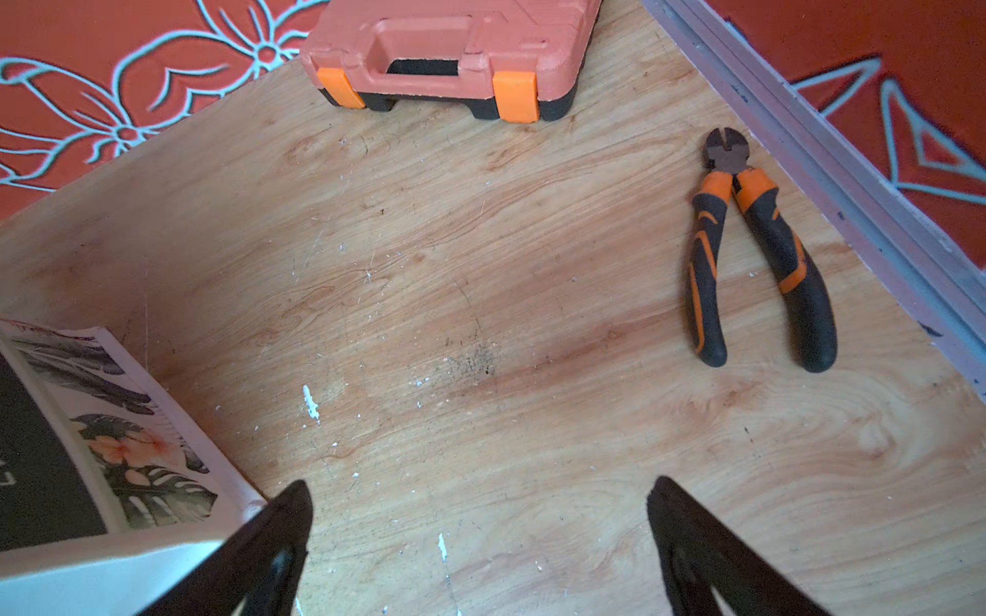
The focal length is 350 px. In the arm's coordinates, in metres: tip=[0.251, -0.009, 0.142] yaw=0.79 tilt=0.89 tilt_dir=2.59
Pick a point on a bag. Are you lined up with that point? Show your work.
Bag: pixel (133, 454)
Where the gripper would land if lowered straight down: (541, 474)
Offset right in the picture ~ -0.259 m
Offset up in the picture ~ 0.008 m
Picture right, in the arm's axes = (cos(yaw), sin(yaw)) = (cos(0.79), sin(0.79)) = (0.704, 0.710)
Picture up, in the arm's axes = (-sin(yaw), cos(yaw)) = (-0.710, 0.704)
Move = offset right * picture right + offset up * picture up = -0.259 * (0.704, 0.710) + 0.008 * (-0.710, 0.704) = (-0.188, -0.178) m
Goal = tip + move = (0.251, -0.009) + (-0.188, -0.178) = (0.063, -0.187) m
Length of the move = sqrt((-0.188)**2 + (-0.178)**2) = 0.259 m
Lined up (within 0.02 m)? 0.259 >= 0.02, so no
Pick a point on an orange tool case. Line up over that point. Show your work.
Orange tool case: pixel (442, 49)
Where the gripper would land if lowered straight down: (541, 474)
Offset right in the picture ~ -0.063 m
Offset up in the picture ~ 0.325 m
Picture right, in the arm's axes = (cos(yaw), sin(yaw)) = (cos(0.79), sin(0.79)) = (0.704, 0.710)
Picture up, in the arm's axes = (-sin(yaw), cos(yaw)) = (-0.710, 0.704)
Move = offset right * picture right + offset up * picture up = -0.063 * (0.704, 0.710) + 0.325 * (-0.710, 0.704) = (-0.275, 0.184) m
Goal = tip + move = (0.251, -0.009) + (-0.275, 0.184) = (-0.024, 0.175) m
Length of the move = sqrt((-0.275)**2 + 0.184**2) = 0.331 m
Lined up to begin with (within 0.02 m)? 0.331 >= 0.02, so no
